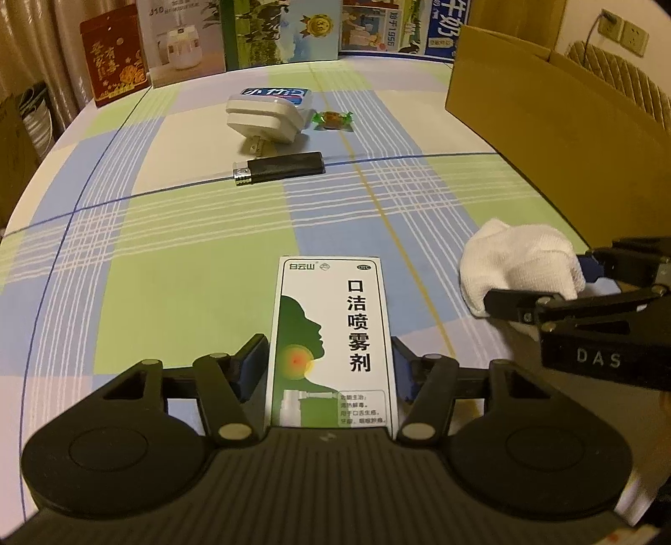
Depth reading at the spot at pixel (503,139)?
It's roughly 294 mm from the lens.
What is the distance between the camera and the spot at pixel (528,124)?
It's 252 mm away.
Estimate how far from the lens the spot at pixel (326,247) is.
Estimated at 214 mm.
Which of the spot at pixel (272,209) and the spot at pixel (270,316) is at the front, depth-wise?
The nearer one is the spot at pixel (270,316).
